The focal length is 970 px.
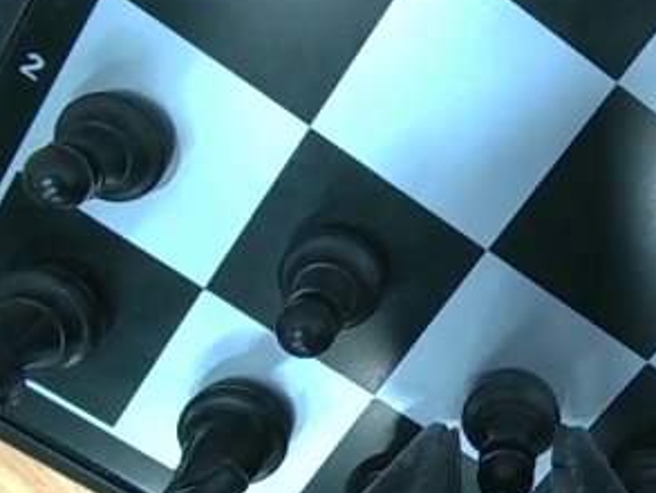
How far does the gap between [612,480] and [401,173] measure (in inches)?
2.20

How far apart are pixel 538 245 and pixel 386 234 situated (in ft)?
0.076

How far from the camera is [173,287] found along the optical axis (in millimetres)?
158

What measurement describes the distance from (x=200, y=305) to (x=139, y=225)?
0.050 feet

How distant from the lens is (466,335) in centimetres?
15.1

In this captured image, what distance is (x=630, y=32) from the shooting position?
130 mm

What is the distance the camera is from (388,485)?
116mm

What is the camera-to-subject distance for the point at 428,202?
0.475 ft

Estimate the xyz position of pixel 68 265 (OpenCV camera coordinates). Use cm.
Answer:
(-3.9, 0.3, 16.1)

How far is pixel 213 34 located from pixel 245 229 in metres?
0.029

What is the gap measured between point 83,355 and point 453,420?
0.192ft

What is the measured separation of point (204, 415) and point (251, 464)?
0.012m

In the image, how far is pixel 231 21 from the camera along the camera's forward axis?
0.465ft

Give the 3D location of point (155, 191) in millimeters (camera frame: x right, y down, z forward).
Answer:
(-24, -8, 153)

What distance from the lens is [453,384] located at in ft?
0.506

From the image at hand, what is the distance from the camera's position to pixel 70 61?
0.488ft

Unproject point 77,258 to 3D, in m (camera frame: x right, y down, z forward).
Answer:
(-0.037, 0.002, 0.160)

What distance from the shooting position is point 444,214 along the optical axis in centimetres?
14.5
